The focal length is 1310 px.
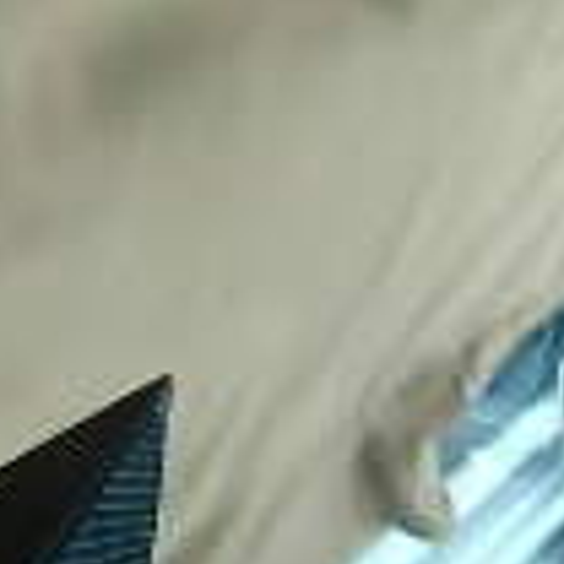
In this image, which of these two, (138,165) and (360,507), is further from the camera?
(360,507)

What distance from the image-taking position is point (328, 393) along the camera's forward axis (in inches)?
15.99

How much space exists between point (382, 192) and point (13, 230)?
0.133 m

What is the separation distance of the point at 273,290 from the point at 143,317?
5.0 cm

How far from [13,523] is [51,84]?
161 millimetres

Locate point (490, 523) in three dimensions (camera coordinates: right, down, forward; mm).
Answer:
(21, 25, 134)

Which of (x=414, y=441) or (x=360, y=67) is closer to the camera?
(x=360, y=67)

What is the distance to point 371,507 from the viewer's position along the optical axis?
490mm

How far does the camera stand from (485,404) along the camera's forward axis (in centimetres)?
59.0

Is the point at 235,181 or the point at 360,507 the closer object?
the point at 235,181

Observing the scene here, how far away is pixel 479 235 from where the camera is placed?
0.428 meters

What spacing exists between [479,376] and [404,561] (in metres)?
0.104

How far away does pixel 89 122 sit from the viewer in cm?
25.1

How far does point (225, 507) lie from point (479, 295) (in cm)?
12.3

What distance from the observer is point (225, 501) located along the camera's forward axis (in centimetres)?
39.4

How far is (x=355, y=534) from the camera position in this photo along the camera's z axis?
19.43 inches

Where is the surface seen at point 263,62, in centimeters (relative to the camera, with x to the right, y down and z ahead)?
(-0.4, -4.8, 28.2)

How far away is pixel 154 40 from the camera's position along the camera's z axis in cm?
25.1

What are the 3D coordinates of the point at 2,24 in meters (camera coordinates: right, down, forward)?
(-0.047, -0.043, 0.220)

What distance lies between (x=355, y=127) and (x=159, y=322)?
0.229 feet

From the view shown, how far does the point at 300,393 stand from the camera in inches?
15.45
